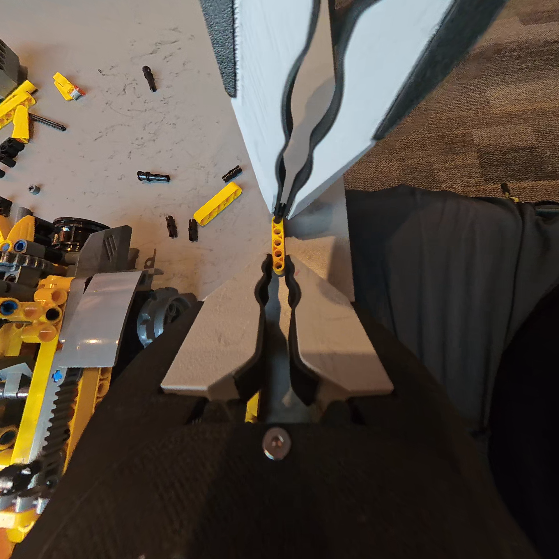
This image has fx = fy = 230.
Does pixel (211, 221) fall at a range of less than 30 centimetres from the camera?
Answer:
yes
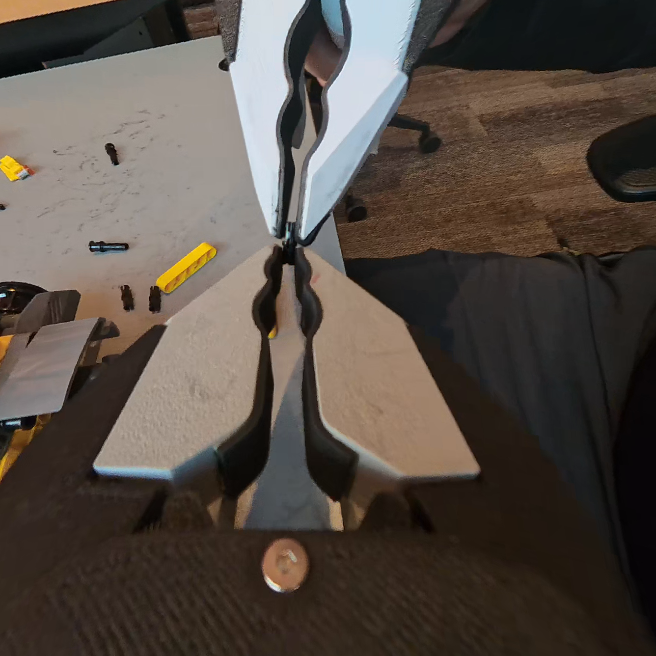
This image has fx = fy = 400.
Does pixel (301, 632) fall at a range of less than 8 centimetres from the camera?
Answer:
yes
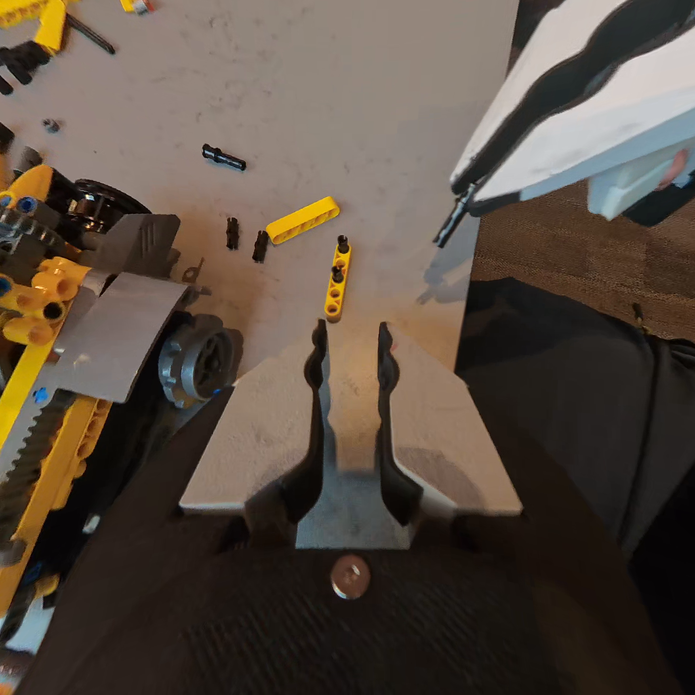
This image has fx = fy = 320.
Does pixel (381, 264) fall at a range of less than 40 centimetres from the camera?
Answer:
yes
